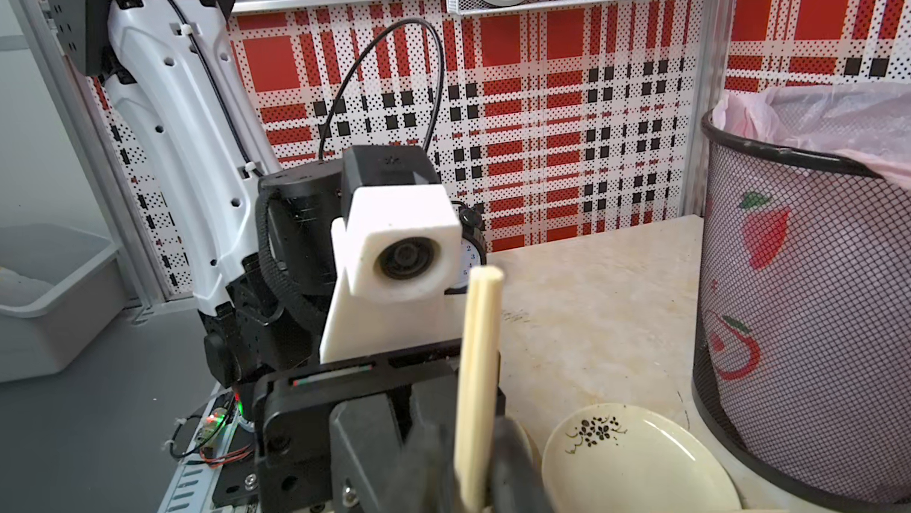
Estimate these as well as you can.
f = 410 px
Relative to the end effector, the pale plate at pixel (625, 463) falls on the right.
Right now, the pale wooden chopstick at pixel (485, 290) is 4.5 centimeters from the gripper tips.
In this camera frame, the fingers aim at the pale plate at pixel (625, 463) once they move down.
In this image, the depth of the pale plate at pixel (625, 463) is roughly 37.0 centimeters.
